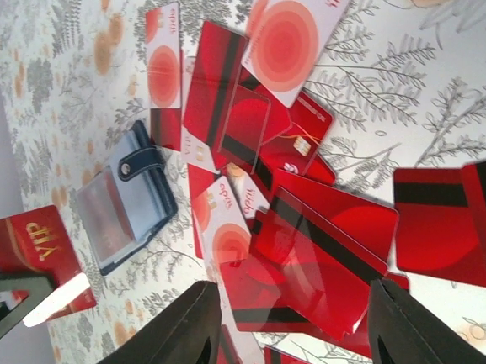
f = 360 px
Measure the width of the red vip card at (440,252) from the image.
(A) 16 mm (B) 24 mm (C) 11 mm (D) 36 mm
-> (D)
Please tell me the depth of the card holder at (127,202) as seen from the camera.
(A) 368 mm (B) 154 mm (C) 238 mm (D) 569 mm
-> (A)
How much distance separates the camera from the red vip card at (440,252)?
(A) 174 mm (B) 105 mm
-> (A)
